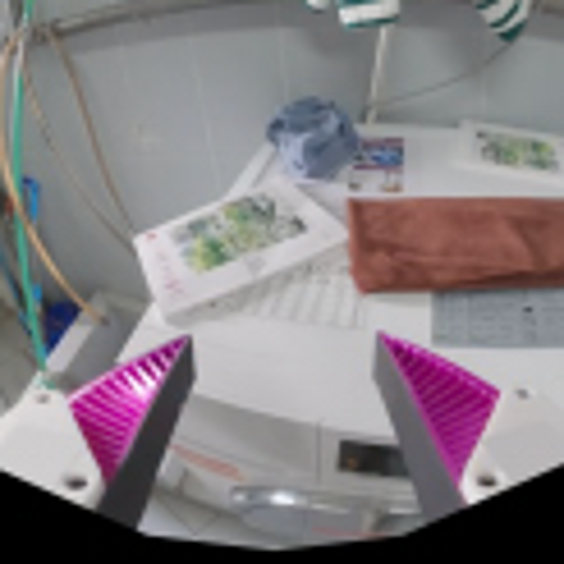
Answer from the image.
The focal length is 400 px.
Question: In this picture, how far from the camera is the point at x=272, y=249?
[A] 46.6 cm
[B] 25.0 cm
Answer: [A] 46.6 cm

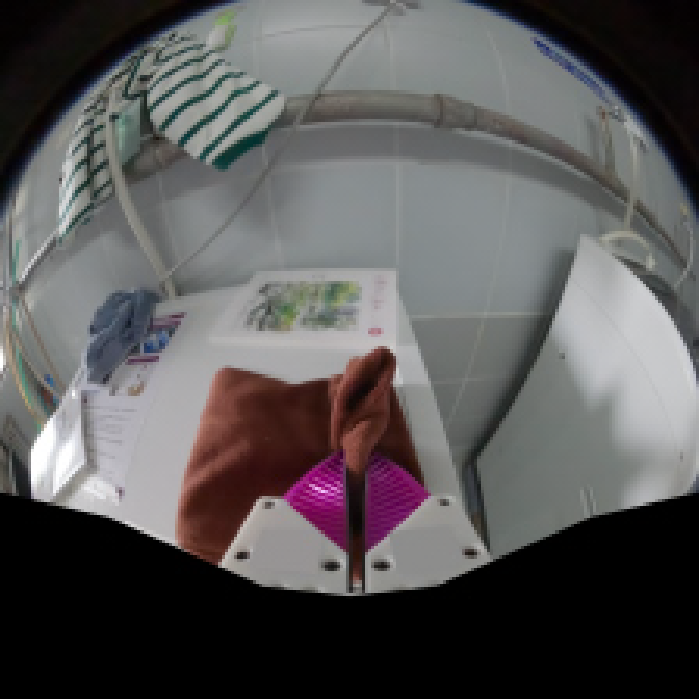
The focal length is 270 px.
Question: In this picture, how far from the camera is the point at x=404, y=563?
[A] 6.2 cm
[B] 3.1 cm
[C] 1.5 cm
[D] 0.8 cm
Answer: [A] 6.2 cm

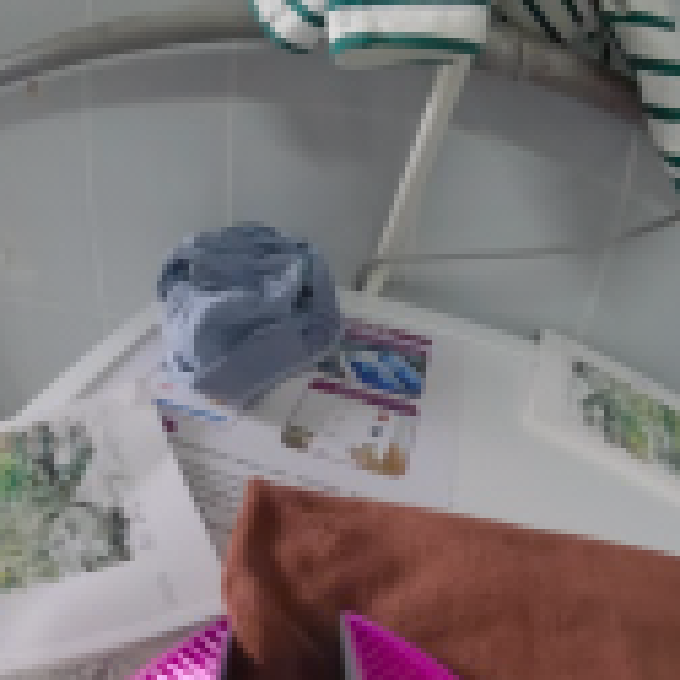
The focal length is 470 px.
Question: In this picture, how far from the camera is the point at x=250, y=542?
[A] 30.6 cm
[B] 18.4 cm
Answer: [B] 18.4 cm

